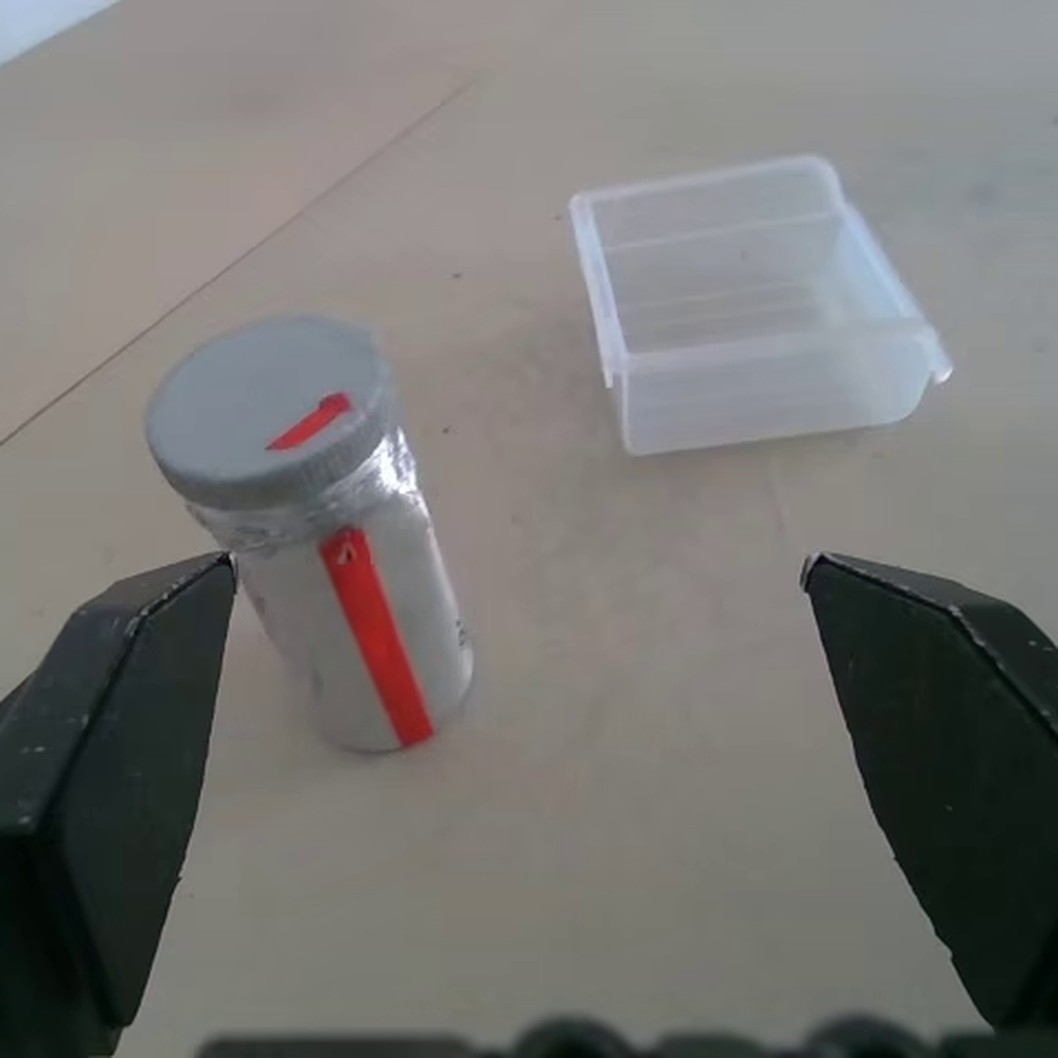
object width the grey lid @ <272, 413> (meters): 0.048
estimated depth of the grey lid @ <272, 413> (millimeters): 165
